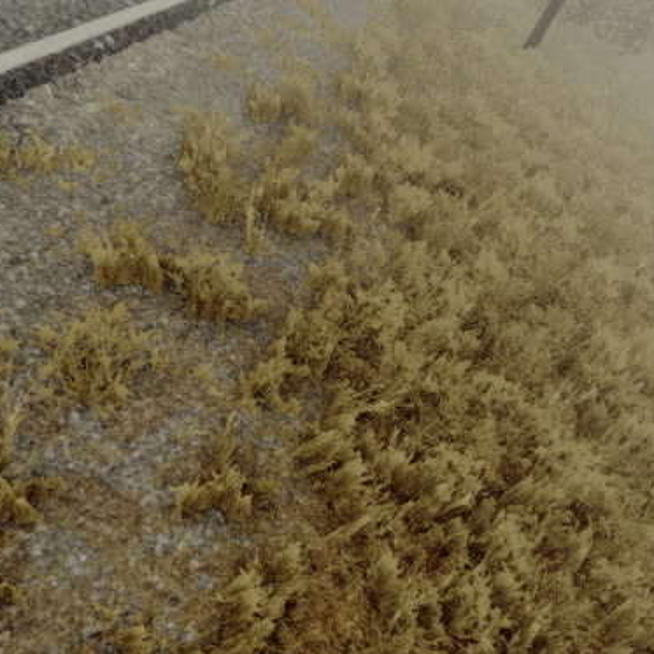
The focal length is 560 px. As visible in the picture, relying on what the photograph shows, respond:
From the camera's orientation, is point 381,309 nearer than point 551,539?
No

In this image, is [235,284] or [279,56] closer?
[235,284]

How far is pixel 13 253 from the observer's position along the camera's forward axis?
4.30 metres

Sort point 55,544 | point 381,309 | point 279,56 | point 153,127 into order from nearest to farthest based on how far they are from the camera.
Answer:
point 55,544
point 381,309
point 153,127
point 279,56

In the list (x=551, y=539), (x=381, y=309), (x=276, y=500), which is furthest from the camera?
(x=381, y=309)

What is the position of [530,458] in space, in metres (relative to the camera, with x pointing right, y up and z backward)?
(1.80, -1.16, -4.67)

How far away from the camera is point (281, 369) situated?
4093 millimetres

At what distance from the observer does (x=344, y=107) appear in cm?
744

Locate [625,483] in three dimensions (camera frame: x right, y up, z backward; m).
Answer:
(2.72, -1.42, -4.70)

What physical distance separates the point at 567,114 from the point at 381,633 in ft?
35.9

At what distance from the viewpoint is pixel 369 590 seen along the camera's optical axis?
139 inches

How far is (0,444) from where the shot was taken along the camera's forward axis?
10.1 feet

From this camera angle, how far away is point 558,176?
892cm

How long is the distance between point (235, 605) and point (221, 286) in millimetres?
2209

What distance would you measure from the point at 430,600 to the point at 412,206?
4229mm

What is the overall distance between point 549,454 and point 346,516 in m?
1.80

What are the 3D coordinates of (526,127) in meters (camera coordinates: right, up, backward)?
(3.52, 3.44, -9.76)

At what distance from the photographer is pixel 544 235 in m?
7.46

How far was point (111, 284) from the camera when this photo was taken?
4387mm

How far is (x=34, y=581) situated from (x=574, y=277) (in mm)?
5948

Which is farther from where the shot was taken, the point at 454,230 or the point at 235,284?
the point at 454,230

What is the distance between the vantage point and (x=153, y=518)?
129 inches

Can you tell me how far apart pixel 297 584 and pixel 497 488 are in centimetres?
205
